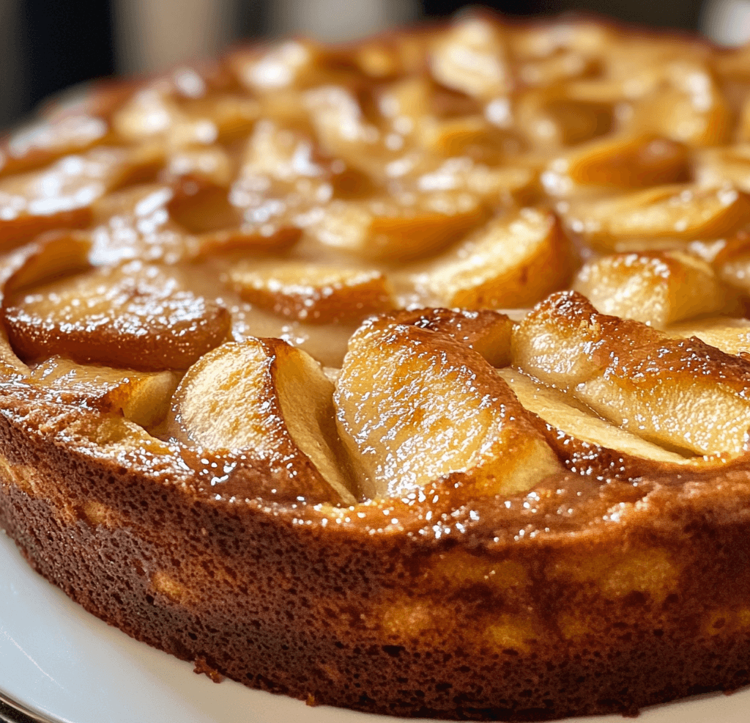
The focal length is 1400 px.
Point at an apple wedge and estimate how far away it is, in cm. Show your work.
Location: (433, 417)
Opposite edges: (341, 370), (555, 471)
Span in the image = √((555 - 341)² + (471 - 370)²) = 237 px
Physical span ≈ 5.0 cm
Distance = focal length × physical span / span in the image = 1400 × 5.0 / 237 = 29.5 cm
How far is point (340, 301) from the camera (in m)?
0.346
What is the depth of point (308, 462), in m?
0.292
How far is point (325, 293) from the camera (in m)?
0.347
